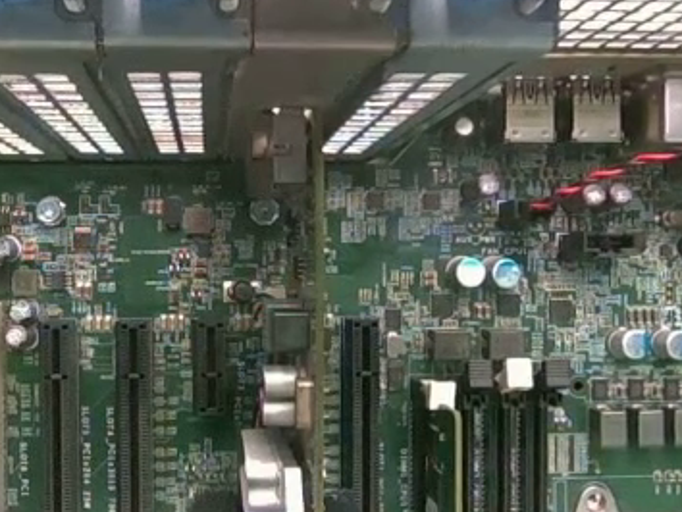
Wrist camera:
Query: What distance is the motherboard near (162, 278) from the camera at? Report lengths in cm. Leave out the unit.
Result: 20.2
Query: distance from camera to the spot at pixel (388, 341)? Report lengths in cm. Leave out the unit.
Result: 21.2
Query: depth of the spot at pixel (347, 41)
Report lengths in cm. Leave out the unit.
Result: 10.3
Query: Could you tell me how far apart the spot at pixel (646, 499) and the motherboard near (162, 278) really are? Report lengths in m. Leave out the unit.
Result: 0.148
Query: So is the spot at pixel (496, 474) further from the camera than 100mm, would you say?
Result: yep
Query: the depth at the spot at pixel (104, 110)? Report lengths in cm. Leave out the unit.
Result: 13.6
